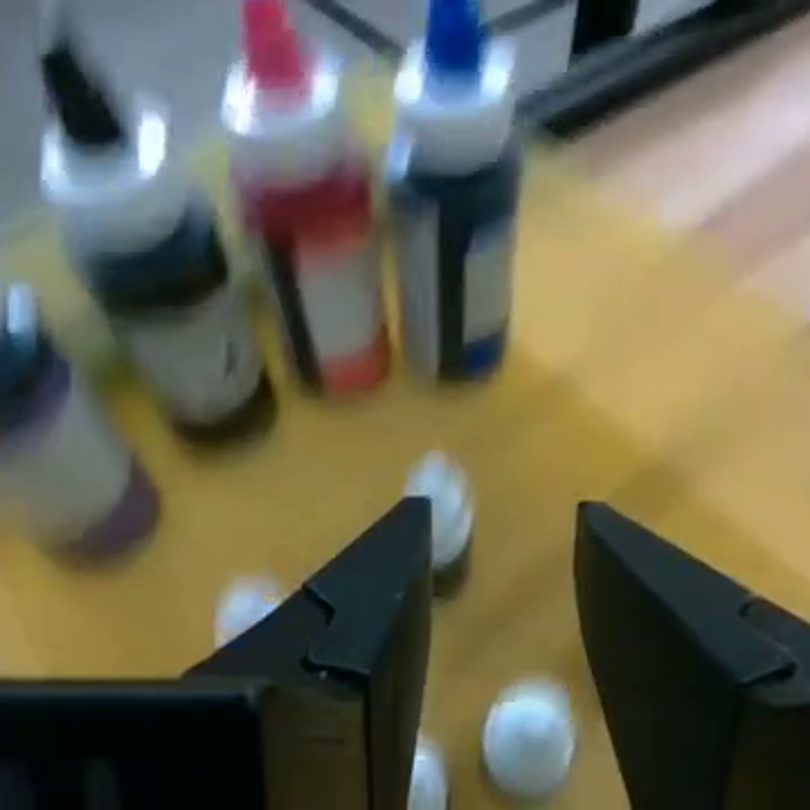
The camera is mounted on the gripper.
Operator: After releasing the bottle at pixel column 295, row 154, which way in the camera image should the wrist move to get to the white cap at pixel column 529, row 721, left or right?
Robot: right
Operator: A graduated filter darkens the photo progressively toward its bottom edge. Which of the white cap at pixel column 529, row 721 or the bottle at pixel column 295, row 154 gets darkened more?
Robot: the white cap
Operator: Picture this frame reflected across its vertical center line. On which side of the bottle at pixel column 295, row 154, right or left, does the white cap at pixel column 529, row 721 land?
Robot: left
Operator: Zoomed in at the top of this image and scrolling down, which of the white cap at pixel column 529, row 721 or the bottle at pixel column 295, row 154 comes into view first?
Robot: the bottle
